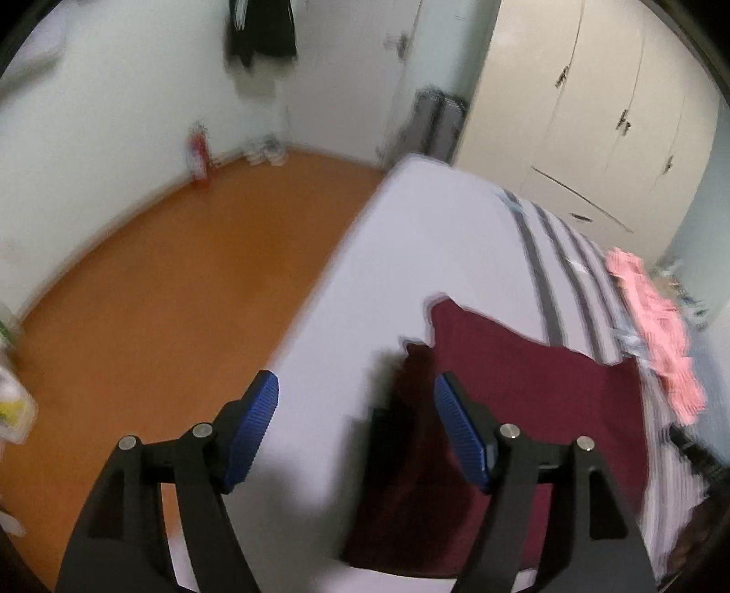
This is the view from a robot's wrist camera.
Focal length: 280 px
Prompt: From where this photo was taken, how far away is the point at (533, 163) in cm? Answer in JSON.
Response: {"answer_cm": 105.6}

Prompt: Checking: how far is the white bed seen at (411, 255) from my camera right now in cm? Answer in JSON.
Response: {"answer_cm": 35.1}

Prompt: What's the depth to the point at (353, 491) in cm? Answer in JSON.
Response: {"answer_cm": 15.6}

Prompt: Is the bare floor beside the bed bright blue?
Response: No, the floor is orange-brown.

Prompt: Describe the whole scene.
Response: This is a bedroom seen from behind a two-fingered gripper, with a maroon cloth item resting on a pale bed with dark stripes. A pink cloth lies toward the right, and cream cupboards stand behind the bed. Dark clothing hangs on the far left wall near a closed door.

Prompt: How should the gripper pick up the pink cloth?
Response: Gently pinch a loose fold and lift.

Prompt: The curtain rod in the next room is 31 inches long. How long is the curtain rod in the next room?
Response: The curtain rod in the next room is 31 inches long.

